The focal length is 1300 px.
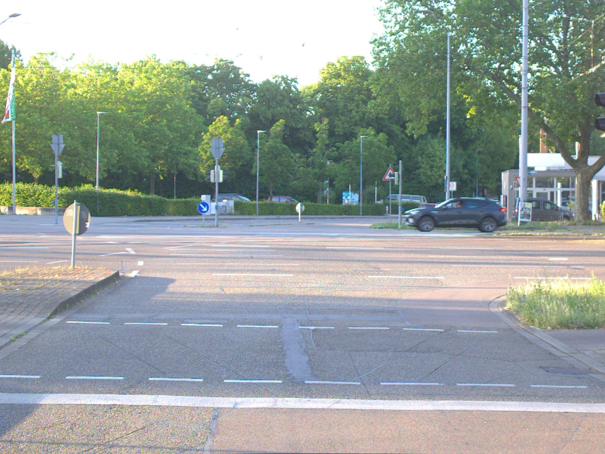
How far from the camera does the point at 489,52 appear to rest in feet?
208

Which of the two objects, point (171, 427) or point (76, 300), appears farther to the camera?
point (76, 300)

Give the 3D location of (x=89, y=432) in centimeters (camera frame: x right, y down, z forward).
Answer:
(-144, 138, 875)

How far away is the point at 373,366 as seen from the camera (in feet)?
41.8

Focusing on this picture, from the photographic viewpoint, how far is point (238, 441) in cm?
861

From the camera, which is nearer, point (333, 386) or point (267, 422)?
point (267, 422)

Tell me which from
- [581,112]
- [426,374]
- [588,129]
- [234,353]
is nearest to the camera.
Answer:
[426,374]

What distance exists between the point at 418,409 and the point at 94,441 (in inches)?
109

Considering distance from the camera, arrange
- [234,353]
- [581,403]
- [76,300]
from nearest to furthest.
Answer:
[581,403] < [234,353] < [76,300]

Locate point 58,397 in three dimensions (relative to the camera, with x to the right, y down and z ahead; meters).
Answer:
(-1.92, 1.34, 10.24)

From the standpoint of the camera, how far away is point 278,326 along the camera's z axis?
16114mm

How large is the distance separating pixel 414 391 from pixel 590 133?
190ft

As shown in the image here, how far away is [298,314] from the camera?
17.6 meters

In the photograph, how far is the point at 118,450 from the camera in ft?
26.9

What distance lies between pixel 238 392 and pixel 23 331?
4.58 m

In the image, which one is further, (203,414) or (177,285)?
(177,285)

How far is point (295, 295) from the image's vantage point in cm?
2059

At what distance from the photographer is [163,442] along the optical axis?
27.9 feet

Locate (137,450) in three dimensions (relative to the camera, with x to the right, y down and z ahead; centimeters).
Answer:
(-105, 141, 824)

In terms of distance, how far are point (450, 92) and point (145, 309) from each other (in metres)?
49.5

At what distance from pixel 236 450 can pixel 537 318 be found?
9429 millimetres

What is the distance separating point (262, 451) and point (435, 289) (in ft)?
48.8

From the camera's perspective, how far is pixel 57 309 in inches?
657
